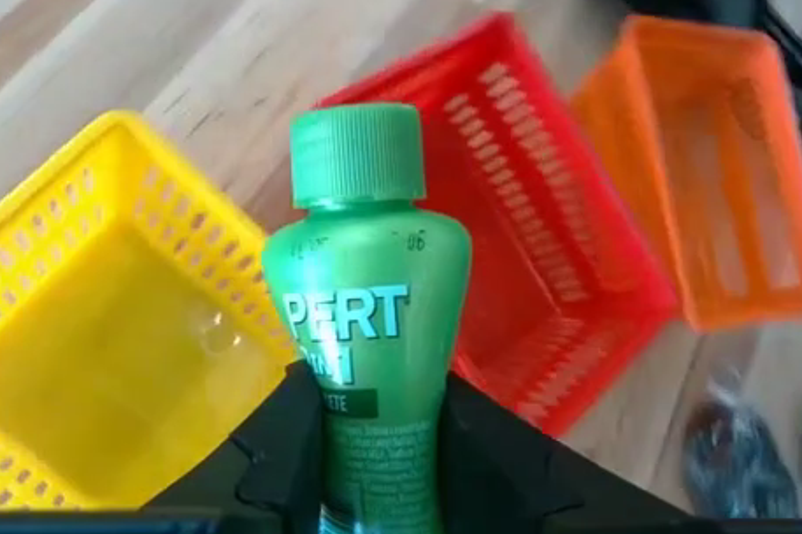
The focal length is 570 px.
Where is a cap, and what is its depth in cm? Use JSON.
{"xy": [355, 141], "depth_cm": 8.2}
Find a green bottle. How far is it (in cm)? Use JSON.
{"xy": [365, 266], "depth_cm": 8.0}
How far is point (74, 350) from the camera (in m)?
0.194
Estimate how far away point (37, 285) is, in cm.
18.8
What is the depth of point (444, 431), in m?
0.087
